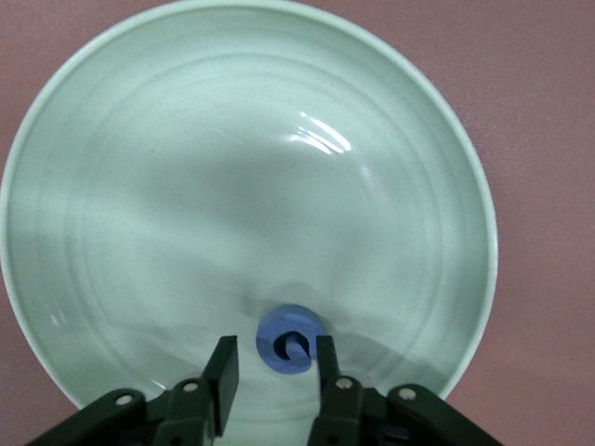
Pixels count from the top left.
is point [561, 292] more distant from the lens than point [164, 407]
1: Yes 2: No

1: Yes

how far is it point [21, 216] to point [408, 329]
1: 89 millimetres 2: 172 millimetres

2: 172 millimetres

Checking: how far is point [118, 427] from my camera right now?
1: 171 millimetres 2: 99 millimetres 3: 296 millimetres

2: 99 millimetres

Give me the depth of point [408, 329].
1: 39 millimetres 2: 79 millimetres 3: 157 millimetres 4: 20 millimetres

3: 157 millimetres

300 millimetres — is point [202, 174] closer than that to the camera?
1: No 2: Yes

2: Yes

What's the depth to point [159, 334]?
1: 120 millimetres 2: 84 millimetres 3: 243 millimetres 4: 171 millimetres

4: 171 millimetres

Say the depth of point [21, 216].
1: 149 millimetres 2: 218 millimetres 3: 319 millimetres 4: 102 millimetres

1: 149 millimetres

